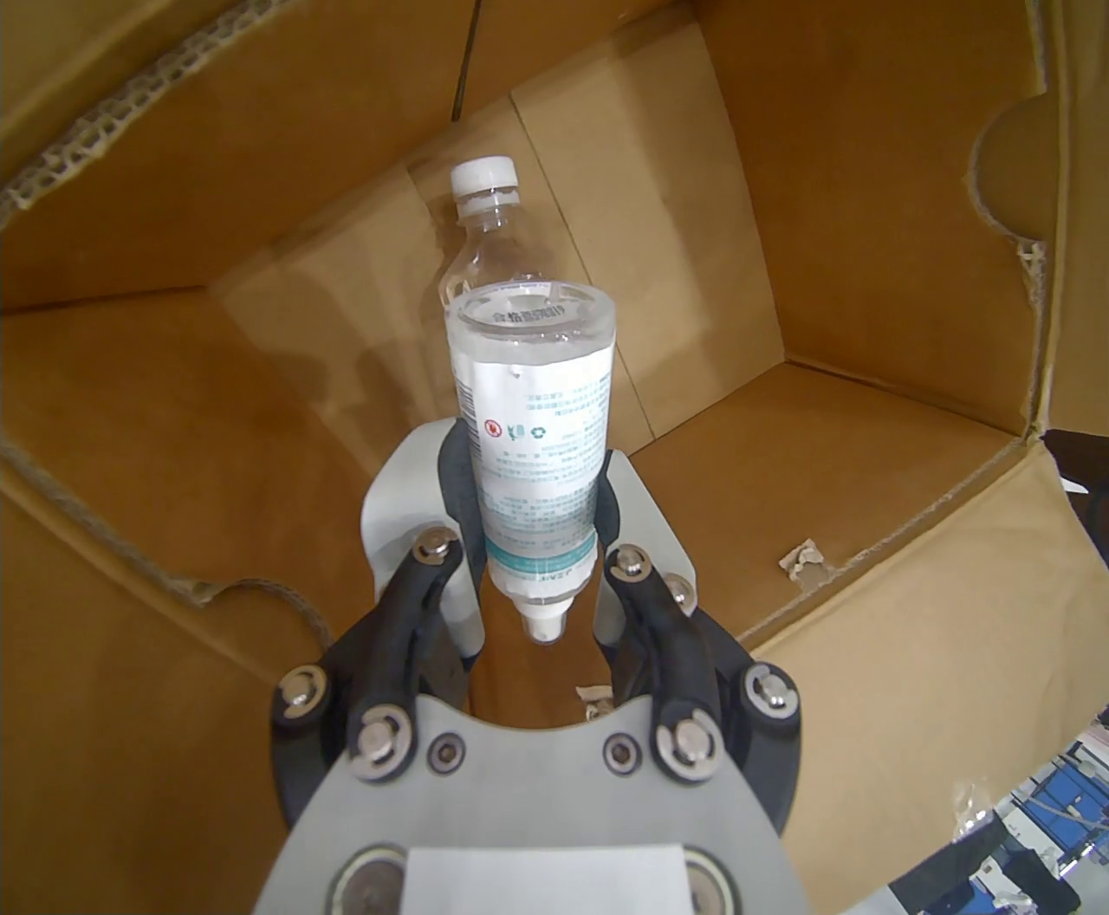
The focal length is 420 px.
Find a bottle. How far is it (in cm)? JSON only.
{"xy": [533, 344], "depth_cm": 8.7}
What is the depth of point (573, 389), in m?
0.09
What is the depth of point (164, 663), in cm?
9.2
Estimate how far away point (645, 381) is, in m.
0.28
